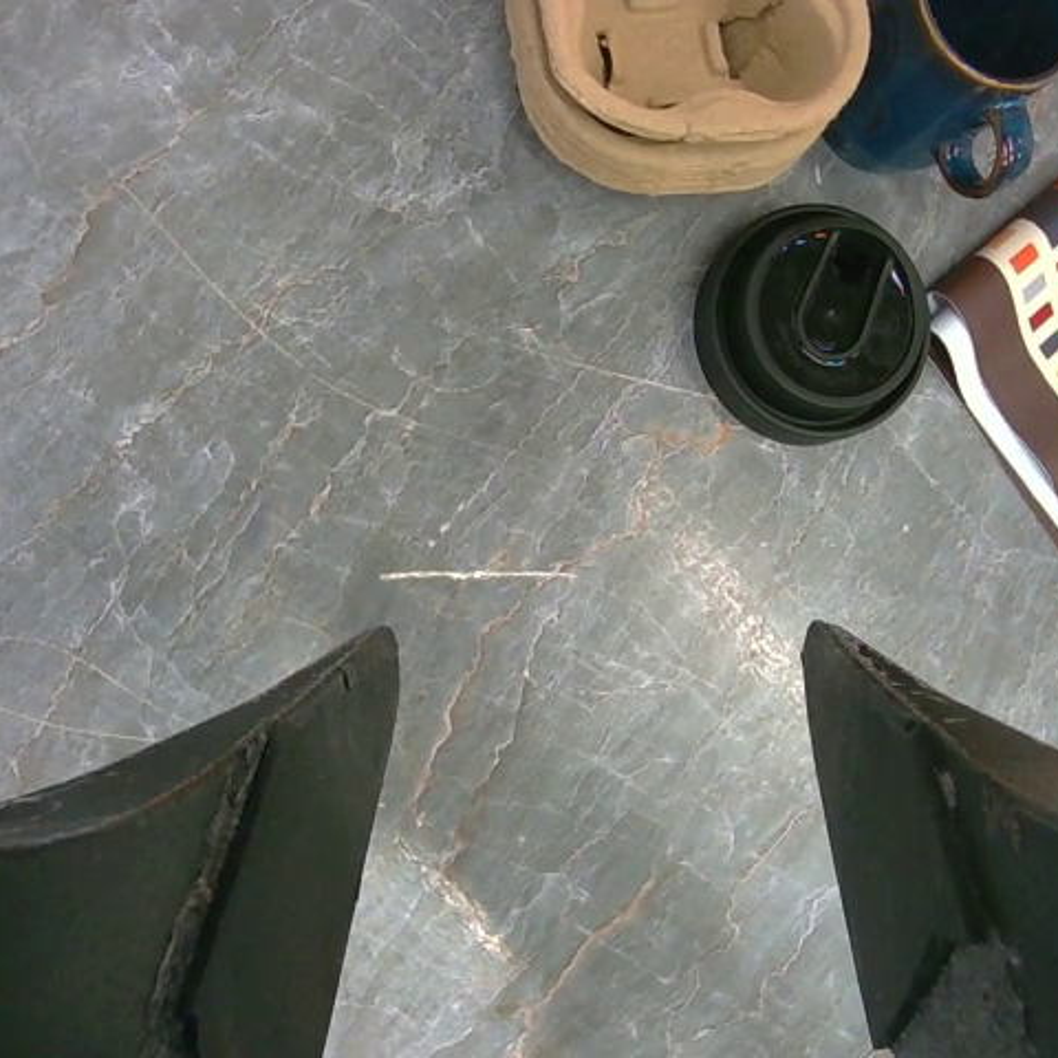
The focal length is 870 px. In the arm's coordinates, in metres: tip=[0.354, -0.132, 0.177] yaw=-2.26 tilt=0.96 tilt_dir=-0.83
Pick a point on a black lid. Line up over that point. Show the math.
Black lid: pixel (812, 307)
Where the gripper would land: (511, 611)
Offset right in the image ≈ 0.107 m
Offset up in the image ≈ 0.112 m
Image right, in the arm's axes = (cos(yaw), sin(yaw)) = (cos(-2.26), sin(-2.26)) = (-0.636, -0.772)
Image up, in the arm's axes = (-sin(yaw), cos(yaw)) = (0.772, -0.636)
Move = offset right × image right + offset up × image up = 0.107 × (-0.636, -0.772) + 0.112 × (0.772, -0.636) = (0.018, -0.154) m
Target = tip + move = (0.354, -0.132) + (0.018, -0.154) = (0.372, -0.286) m
Length of the move = √(0.018² + (-0.154)²) = 0.155 m
Already lined up (within 0.02 m)? 0.155 ≥ 0.02, so no
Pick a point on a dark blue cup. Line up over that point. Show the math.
Dark blue cup: pixel (955, 67)
Where the gripper would land: (511, 611)
Offset right in the image ≈ 0.133 m
Offset up in the image ≈ 0.174 m
Image right, in the arm's axes = (cos(yaw), sin(yaw)) = (cos(-2.26), sin(-2.26)) = (-0.636, -0.772)
Image up, in the arm's axes = (-sin(yaw), cos(yaw)) = (0.772, -0.636)
Move = offset right × image right + offset up × image up = 0.133 × (-0.636, -0.772) + 0.174 × (0.772, -0.636) = (0.050, -0.213) m
Target = tip + move = (0.354, -0.132) + (0.050, -0.213) = (0.404, -0.345) m
Length of the move = √(0.050² + (-0.213)²) = 0.219 m
Already lined up (within 0.02 m)? 0.219 ≥ 0.02, so no
